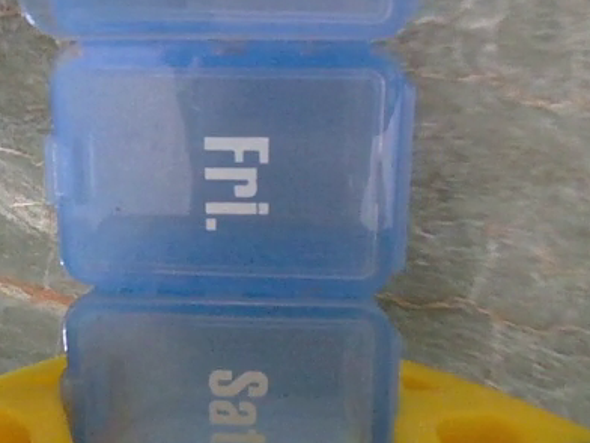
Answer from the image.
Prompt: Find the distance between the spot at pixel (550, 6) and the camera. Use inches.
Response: 3.9 inches

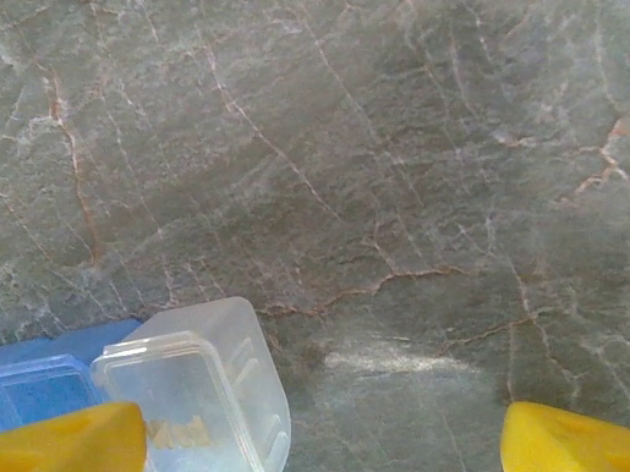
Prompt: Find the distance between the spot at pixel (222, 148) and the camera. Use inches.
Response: 3.8 inches

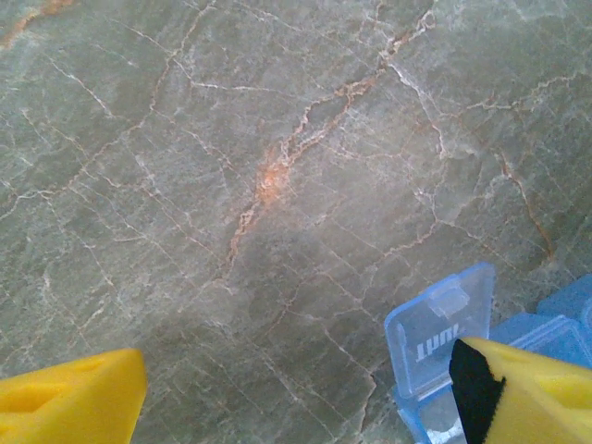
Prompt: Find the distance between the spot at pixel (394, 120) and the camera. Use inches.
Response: 5.1 inches

